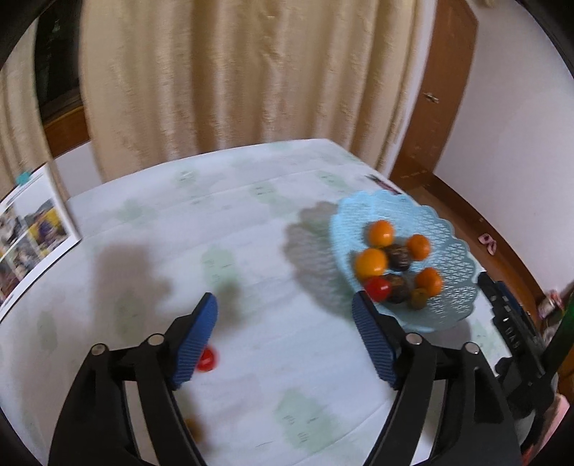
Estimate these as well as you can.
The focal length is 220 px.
From the camera's viewpoint, the closer of point x=340, y=422 and point x=428, y=98 is point x=340, y=422.
The distance from the camera to point x=459, y=205 is 179 cm.
Seen from the camera, of point x=184, y=288 and point x=261, y=343 the further one is point x=184, y=288.
Point x=470, y=181 and point x=273, y=318 differ in depth, and the closer of them is point x=273, y=318.
